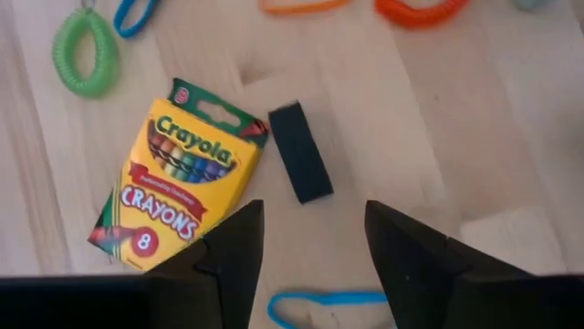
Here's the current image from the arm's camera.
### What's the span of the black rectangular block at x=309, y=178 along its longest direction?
around 5.3 centimetres

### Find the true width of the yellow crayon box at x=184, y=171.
About 6.9 centimetres, judging by the image.

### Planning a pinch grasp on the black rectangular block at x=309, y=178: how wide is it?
Best guess: 1.9 centimetres.

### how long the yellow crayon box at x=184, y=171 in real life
About 11.0 centimetres, I think.

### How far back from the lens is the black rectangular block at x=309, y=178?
The black rectangular block at x=309, y=178 sits about 16.2 centimetres away.

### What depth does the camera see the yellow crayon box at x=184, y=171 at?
Depth: 16.9 centimetres.

